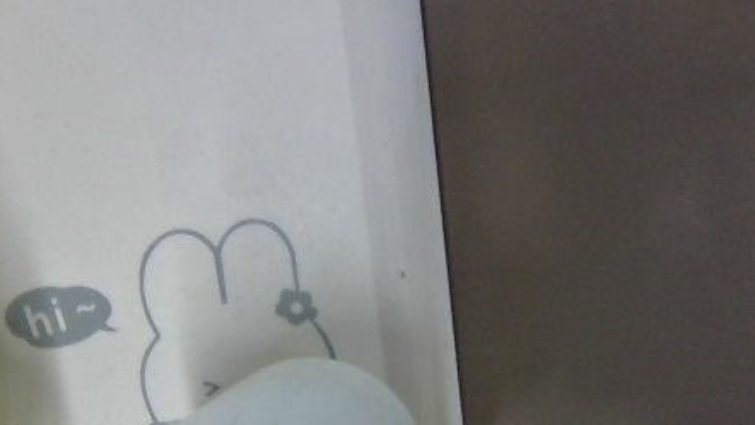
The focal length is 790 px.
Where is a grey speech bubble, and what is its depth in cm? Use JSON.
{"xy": [48, 318], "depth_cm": 21.1}
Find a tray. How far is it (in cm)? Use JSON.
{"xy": [139, 178], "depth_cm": 20.5}
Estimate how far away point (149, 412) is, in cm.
21.6
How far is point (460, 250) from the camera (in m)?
0.210
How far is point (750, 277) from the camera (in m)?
0.212
